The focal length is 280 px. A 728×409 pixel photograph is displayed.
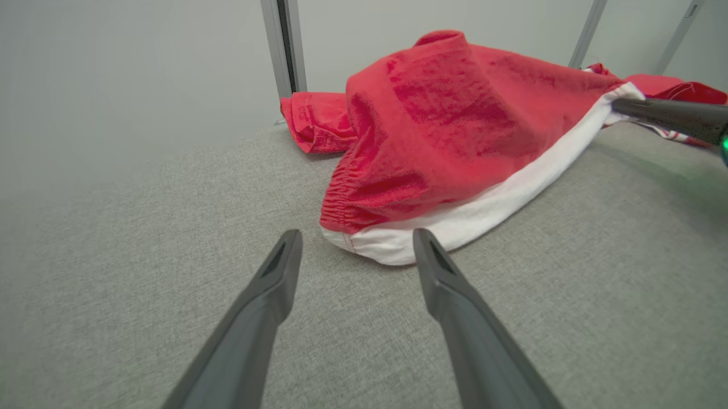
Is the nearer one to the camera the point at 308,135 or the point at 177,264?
the point at 177,264

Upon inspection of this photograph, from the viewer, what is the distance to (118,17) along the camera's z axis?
416mm

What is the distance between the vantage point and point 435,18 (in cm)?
66.3

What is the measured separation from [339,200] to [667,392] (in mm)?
178

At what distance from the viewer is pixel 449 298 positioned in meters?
0.077

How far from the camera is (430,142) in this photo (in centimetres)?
14.5

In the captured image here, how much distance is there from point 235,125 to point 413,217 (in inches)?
22.85

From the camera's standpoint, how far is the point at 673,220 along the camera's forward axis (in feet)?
0.650

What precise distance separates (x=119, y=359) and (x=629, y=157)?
1.362 ft

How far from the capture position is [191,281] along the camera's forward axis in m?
0.153

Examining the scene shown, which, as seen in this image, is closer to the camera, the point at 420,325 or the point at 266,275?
the point at 266,275

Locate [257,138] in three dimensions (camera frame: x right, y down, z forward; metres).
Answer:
(-0.118, -0.087, 0.305)

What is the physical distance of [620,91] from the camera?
0.226m

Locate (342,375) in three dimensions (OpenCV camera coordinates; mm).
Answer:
(-10, 68, 119)

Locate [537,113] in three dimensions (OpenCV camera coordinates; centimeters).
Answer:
(11.8, -7.0, 18.6)

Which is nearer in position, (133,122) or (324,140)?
(324,140)

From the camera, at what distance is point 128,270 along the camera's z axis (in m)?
0.160

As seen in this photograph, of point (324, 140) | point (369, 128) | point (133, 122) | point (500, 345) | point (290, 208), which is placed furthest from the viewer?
point (133, 122)

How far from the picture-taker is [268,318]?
72mm

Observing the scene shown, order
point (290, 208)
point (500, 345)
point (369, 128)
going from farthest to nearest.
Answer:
point (290, 208) > point (369, 128) > point (500, 345)

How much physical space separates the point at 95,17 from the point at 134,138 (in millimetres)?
205

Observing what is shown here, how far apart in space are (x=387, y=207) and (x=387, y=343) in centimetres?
6.5

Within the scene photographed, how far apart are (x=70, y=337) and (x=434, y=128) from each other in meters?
0.212
